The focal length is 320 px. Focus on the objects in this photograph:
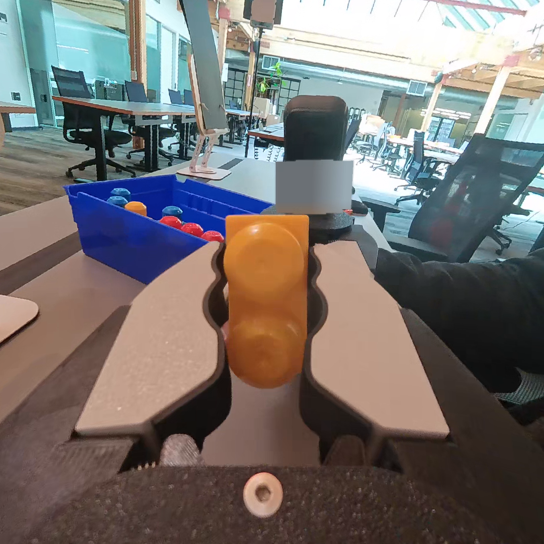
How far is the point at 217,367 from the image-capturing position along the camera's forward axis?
7.4 cm

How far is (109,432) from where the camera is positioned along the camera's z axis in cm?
6.1

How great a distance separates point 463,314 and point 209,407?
39.2cm

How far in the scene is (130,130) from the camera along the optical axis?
14.217 ft

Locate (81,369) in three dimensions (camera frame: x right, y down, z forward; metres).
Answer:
(-0.043, 0.022, 0.072)

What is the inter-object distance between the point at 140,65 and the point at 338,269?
233.90 inches

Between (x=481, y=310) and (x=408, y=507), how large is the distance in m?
0.404

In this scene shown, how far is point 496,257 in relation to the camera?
10.569 feet

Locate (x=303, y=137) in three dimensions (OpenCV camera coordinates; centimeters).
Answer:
(2.2, -9.7, 23.3)

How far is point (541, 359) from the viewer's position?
0.385m

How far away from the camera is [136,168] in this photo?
4.183 m

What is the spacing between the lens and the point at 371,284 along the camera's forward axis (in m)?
0.103

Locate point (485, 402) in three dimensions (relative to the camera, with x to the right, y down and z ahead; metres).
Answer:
(0.045, 0.027, 0.068)

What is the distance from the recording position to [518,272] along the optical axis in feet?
1.320

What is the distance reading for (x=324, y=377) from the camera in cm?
7.2
